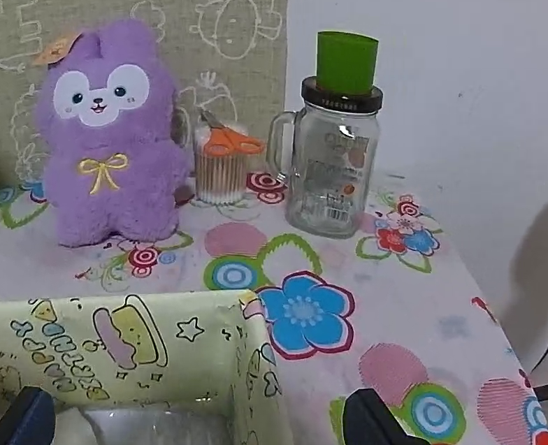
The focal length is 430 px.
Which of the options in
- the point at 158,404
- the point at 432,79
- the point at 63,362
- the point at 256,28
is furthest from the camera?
the point at 432,79

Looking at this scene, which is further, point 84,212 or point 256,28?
point 256,28

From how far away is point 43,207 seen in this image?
0.435 metres

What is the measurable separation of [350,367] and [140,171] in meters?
0.239

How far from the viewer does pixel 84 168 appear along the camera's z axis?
0.350 metres

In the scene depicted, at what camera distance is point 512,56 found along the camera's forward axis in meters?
0.484

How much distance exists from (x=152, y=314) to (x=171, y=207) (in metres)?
0.209

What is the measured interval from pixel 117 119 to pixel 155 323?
226mm

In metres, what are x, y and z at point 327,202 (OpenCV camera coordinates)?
(0.049, -0.019, 0.392)

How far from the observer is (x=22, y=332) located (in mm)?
184

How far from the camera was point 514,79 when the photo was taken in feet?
1.648

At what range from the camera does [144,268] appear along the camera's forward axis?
36.0 cm

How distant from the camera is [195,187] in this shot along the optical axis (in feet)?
1.558

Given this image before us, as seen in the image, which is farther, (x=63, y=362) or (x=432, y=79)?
(x=432, y=79)

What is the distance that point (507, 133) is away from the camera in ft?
1.792

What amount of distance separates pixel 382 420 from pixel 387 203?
0.412 meters

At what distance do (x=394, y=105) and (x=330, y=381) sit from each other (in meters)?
0.356

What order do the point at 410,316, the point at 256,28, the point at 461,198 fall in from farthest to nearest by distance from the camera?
the point at 461,198
the point at 256,28
the point at 410,316

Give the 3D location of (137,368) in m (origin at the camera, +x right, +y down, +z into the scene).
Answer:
(-0.071, 0.077, 0.209)

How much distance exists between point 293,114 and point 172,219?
152mm

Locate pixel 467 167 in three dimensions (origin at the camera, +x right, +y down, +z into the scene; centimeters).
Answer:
(27.8, -8.4, 56.9)

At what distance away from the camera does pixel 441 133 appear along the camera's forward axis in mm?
535

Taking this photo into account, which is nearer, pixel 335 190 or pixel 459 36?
pixel 335 190
